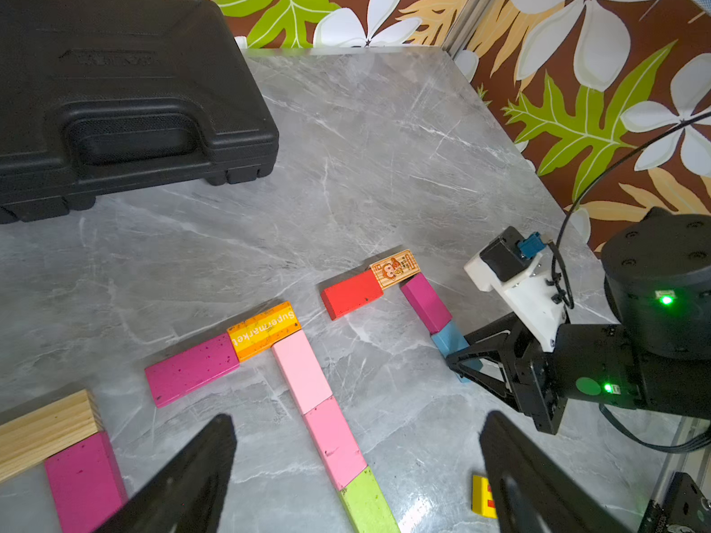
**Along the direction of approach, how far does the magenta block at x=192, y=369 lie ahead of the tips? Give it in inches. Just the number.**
4.3

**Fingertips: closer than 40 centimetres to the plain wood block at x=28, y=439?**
yes

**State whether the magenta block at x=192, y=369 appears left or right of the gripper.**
left

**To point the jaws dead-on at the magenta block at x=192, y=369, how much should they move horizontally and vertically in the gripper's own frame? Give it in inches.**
left: 5.0, down: 3.4

